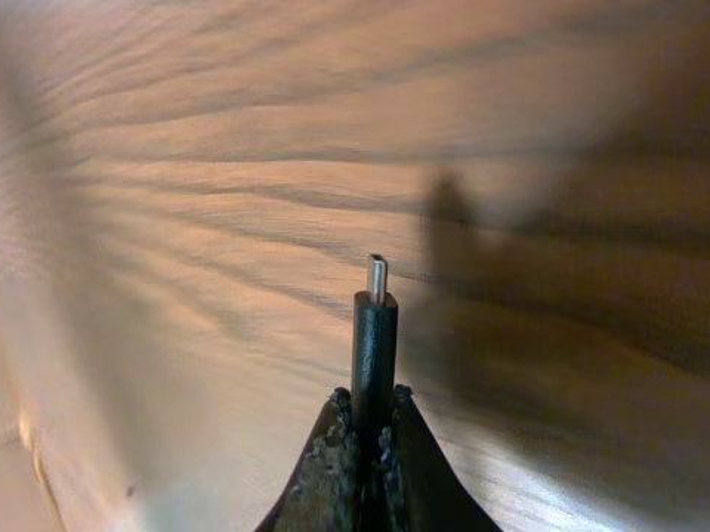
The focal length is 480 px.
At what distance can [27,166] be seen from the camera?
0.909ft

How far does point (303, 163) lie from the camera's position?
10.8 centimetres

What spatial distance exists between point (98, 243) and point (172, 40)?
0.13 m

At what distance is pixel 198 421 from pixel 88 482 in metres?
0.34

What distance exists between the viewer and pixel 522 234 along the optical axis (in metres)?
0.08

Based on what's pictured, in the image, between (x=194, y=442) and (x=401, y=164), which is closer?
(x=401, y=164)

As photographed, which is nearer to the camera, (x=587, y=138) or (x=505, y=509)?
(x=587, y=138)

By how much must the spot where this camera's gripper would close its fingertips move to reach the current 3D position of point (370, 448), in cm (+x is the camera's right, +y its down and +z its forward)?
(0.3, -0.2, -1.0)

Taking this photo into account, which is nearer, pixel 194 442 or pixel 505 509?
pixel 505 509

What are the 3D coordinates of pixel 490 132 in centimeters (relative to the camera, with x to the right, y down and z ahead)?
(2.1, -2.1, 7.5)

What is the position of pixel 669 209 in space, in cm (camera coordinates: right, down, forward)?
(4.0, -0.7, 6.1)

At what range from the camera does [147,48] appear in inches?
5.58

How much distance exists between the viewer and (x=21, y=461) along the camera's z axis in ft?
2.30

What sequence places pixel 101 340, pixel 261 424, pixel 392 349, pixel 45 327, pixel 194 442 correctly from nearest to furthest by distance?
pixel 392 349 < pixel 261 424 < pixel 194 442 < pixel 101 340 < pixel 45 327

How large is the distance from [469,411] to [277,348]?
63 mm

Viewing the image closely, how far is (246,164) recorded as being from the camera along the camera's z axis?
0.12 metres

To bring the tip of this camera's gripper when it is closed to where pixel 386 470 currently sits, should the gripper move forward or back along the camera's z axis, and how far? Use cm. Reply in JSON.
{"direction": "back", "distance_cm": 1.8}

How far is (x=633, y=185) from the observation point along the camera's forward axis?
0.06m

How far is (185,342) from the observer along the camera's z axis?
18.4 centimetres

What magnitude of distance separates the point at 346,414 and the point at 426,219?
3.9 cm

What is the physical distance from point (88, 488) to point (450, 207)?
51.1 cm

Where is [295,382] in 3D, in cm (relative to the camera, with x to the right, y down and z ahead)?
(-1.7, 3.3, 13.6)

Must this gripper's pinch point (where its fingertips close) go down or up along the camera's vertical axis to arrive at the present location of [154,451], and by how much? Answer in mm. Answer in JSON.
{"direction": "down", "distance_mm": 66}

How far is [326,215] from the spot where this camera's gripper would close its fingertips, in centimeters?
4.8

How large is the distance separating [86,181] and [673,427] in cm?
22.8

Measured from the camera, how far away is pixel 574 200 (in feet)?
0.23

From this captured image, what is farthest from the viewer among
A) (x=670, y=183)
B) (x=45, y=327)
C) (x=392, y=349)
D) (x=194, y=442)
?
(x=45, y=327)
